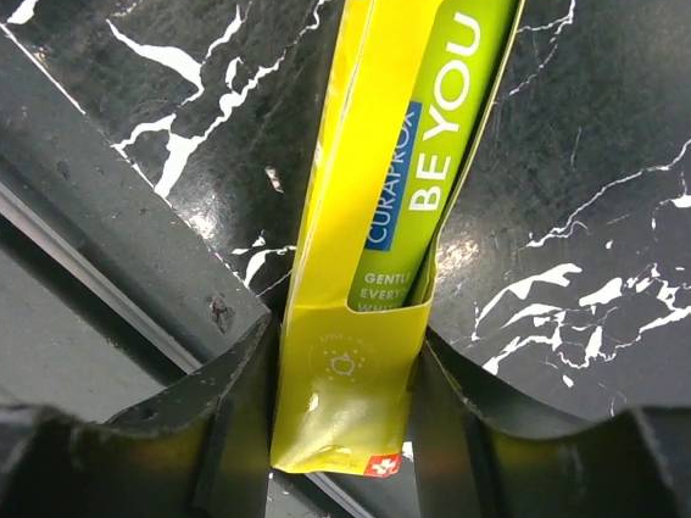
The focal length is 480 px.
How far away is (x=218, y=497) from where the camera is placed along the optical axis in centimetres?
7.7

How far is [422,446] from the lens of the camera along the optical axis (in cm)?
11.8

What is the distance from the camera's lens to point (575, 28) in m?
0.117

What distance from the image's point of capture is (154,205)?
12.9 cm

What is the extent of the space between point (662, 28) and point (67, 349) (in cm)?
18.7

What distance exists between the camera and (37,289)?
0.443 ft

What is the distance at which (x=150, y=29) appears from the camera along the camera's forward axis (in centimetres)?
11.0

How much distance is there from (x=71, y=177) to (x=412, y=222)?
0.089m

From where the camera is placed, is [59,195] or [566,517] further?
[59,195]

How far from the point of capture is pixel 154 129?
0.120 meters

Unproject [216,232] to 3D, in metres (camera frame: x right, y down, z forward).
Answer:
(-0.036, -0.007, 0.133)

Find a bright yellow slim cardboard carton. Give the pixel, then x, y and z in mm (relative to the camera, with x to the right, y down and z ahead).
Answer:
(368, 272), at (5, 3, 111)

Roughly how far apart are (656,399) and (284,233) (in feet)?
0.498

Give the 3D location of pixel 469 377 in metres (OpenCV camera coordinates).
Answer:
(0.024, 0.023, 0.092)

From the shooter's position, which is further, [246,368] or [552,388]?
[552,388]

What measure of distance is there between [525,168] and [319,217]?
2.56 inches

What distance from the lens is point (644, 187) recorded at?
137 mm

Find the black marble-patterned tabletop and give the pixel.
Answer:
(589, 210)
